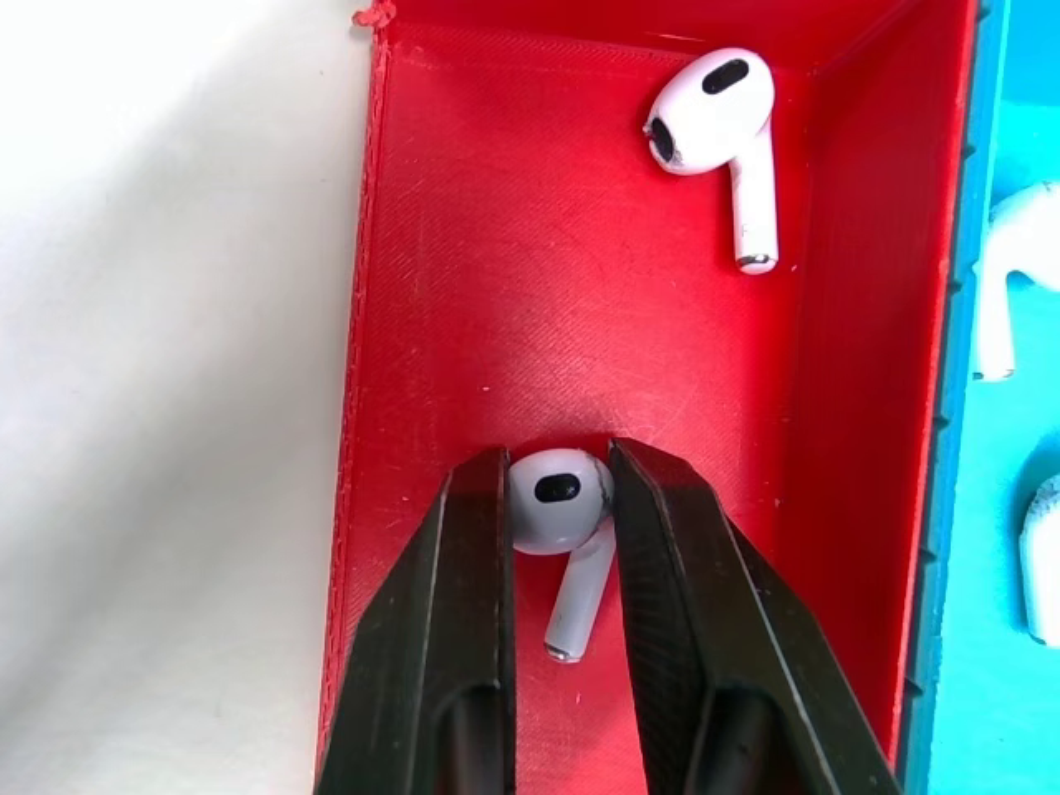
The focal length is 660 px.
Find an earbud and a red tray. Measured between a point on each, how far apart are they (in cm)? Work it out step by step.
Earbud: at (550, 501), depth ≈ 9.4 cm
Red tray: at (431, 247), depth ≈ 10.6 cm
Difference across the image ≈ 4.3 cm
Depth difference = 10.6 - 9.4 = 1.2 cm
Total distance = sqrt(difference across the image^2 + depth difference^2) = sqrt(4.3^2 + 1.2^2) = 4.5 cm
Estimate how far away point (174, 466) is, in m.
0.11
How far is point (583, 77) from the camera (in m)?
0.11
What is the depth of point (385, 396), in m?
0.11
